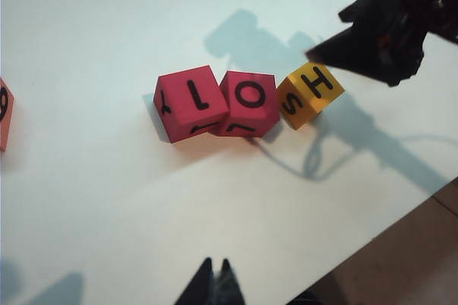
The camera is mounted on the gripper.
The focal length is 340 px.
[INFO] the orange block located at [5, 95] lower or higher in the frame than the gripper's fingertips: Higher.
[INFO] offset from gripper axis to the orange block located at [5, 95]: 19.5cm to the left, 3.2cm down.
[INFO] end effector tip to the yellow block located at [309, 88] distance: 26.1cm.
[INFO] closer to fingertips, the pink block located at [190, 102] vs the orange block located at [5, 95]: The pink block.
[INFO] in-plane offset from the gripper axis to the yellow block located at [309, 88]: 6.5cm to the right, 4.3cm down.
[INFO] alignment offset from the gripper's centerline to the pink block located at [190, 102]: 4.4cm to the left, 4.0cm down.
